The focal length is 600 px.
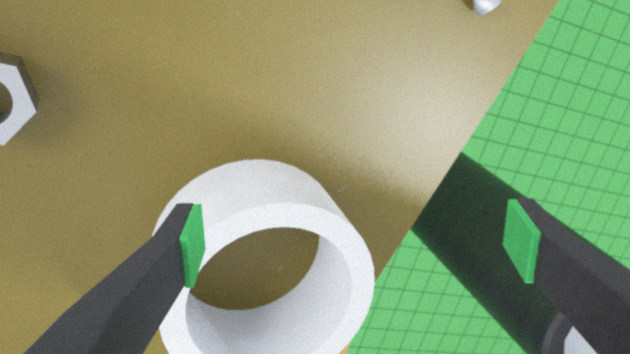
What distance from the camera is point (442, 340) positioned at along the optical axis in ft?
4.26

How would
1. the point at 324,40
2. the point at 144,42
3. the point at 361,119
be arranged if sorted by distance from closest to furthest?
the point at 144,42
the point at 324,40
the point at 361,119

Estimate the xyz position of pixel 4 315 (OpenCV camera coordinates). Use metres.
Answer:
(-0.145, 0.065, 0.282)

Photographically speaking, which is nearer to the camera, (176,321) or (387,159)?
(176,321)

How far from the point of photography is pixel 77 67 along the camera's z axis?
0.25 m

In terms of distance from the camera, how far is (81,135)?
26.0 cm

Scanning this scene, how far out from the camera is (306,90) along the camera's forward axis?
284mm

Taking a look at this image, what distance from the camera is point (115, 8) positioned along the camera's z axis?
0.24m

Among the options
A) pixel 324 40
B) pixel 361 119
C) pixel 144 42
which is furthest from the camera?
pixel 361 119

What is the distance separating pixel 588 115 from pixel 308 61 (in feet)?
3.43

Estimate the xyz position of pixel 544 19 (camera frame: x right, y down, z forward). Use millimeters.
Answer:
(118, -81, 309)

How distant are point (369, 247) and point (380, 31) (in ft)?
0.39

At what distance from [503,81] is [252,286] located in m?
0.17

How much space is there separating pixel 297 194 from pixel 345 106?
58 millimetres

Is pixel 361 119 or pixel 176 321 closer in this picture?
pixel 176 321

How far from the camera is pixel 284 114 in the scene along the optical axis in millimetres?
285

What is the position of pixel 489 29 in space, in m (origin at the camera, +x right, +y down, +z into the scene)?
(0.087, -0.074, 0.301)

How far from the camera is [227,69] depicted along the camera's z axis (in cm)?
26.8

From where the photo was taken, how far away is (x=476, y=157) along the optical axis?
113.0 cm

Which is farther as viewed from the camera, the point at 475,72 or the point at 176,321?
the point at 475,72

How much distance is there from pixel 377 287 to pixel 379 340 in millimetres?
134

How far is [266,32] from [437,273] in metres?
1.02

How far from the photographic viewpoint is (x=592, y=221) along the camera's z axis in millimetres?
1296
